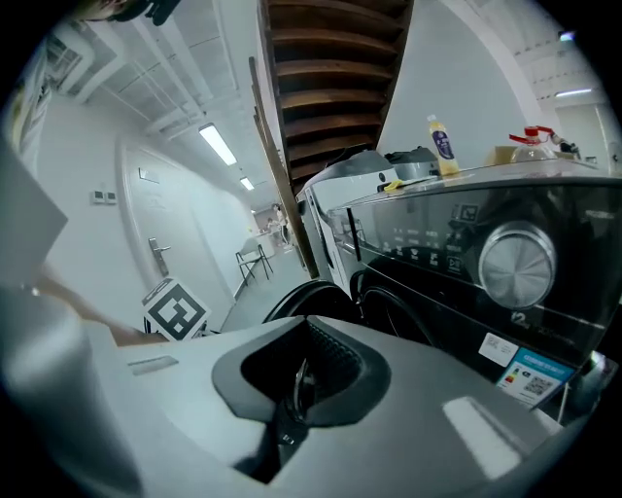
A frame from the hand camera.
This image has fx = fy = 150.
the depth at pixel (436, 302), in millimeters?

142

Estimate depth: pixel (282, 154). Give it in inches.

55.6

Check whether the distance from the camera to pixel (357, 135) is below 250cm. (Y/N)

Y

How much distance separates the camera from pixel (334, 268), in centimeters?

91.7

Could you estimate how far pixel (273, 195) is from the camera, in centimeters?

385.3

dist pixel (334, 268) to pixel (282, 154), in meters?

1.316

